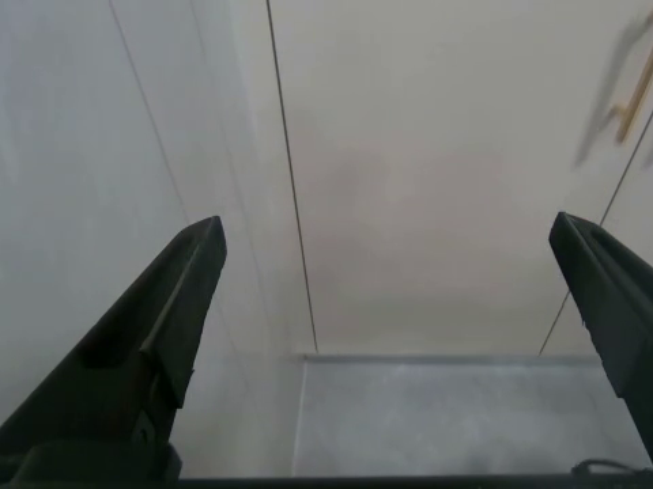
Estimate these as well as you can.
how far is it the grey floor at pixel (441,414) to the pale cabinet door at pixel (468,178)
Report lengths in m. It's about 0.492 m.
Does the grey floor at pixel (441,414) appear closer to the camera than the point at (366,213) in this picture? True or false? False
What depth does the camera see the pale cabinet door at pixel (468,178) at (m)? Estimated at 0.516 m.
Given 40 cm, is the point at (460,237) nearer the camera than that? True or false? False
